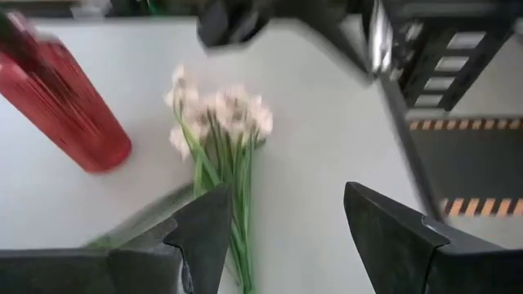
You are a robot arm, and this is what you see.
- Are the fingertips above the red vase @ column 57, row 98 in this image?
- No
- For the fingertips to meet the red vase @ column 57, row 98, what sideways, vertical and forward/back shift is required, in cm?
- Left 16.2 cm, up 2.5 cm, forward 9.7 cm
